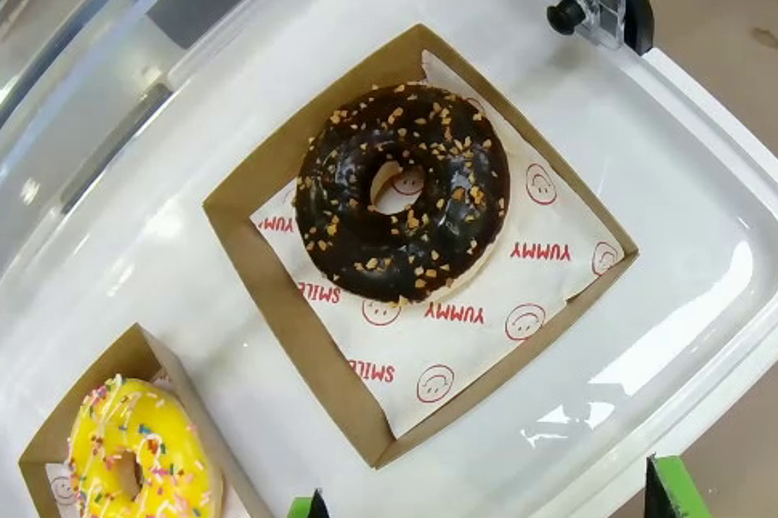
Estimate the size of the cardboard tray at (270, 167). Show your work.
Real size ~ 14.7 cm
Edge pixels: (299, 110), (516, 371)
Size in pixels = sqrt((516 - 299)**2 + (371 - 110)**2) = 339 px
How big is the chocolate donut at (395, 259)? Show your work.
Real size ~ 9.1 cm
Edge pixels: (330, 280), (471, 105)
Size in pixels = sqrt((471 - 330)**2 + (280 - 105)**2) = 225 px
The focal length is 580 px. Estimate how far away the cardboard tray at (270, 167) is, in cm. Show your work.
Depth = focal length * real size / size in pixels = 580 * 14.7 / 339 = 25.2 cm
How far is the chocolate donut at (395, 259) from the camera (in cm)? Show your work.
Depth = focal length * real size / size in pixels = 580 * 9.1 / 225 = 23.5 cm
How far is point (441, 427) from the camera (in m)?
0.24
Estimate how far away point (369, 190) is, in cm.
23.8
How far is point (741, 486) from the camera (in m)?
0.22
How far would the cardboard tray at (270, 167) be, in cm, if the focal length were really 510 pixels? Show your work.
Depth = focal length * real size / size in pixels = 510 * 14.7 / 339 = 22.1 cm
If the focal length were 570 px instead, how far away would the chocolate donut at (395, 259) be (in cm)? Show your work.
Depth = focal length * real size / size in pixels = 570 * 9.1 / 225 = 23.1 cm
